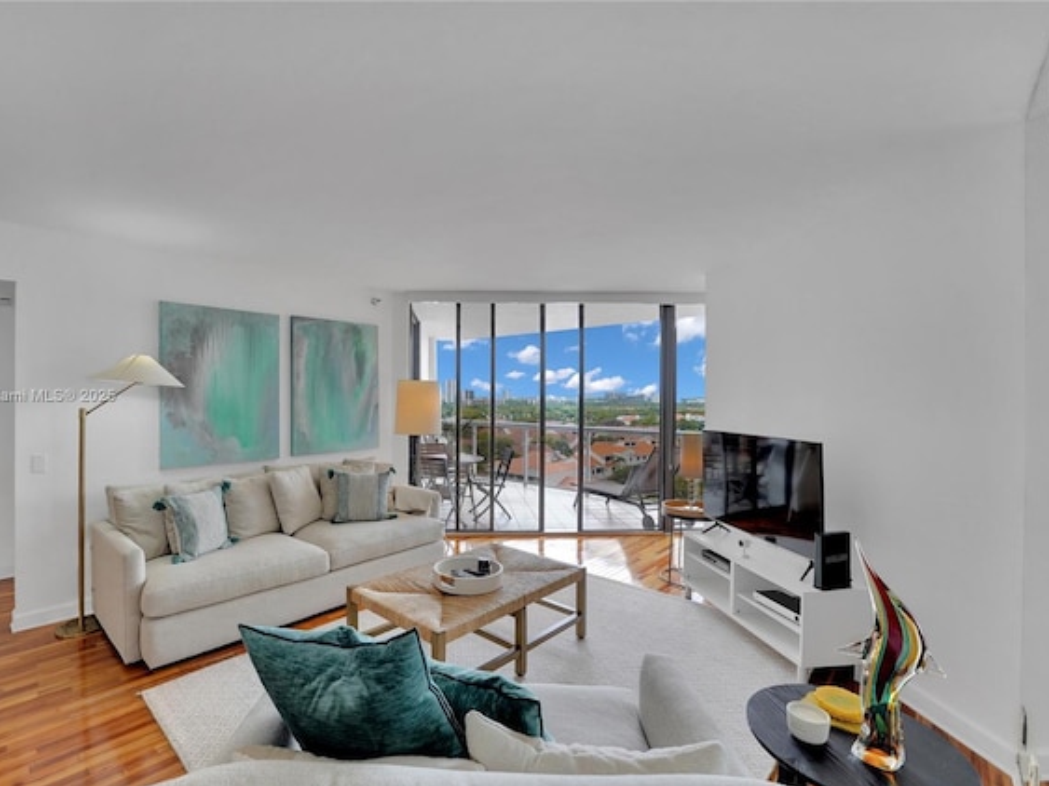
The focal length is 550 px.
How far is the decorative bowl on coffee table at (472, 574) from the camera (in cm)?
282.0
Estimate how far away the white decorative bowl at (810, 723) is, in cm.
147.2
